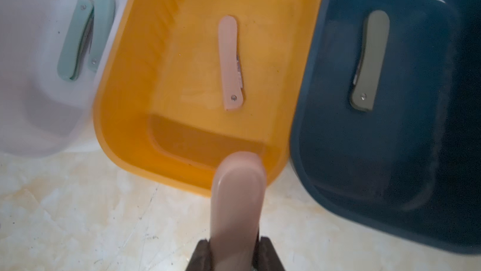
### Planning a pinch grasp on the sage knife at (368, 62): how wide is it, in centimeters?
Roughly 2.3 cm.

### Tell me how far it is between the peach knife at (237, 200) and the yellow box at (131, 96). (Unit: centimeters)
Roughly 16.6 cm.

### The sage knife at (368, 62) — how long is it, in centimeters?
Roughly 10.6 cm.

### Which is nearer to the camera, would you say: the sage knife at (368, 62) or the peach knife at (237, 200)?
The peach knife.

